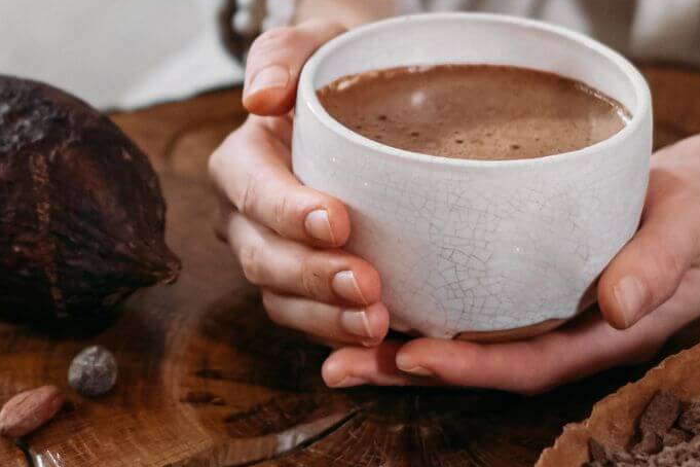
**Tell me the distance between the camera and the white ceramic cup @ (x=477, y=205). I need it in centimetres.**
58.2 centimetres from the camera.

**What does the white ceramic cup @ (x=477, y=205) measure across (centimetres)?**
My estimate is 10.4 centimetres.

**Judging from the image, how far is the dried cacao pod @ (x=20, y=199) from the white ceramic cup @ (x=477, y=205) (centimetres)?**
About 15.1 centimetres apart.

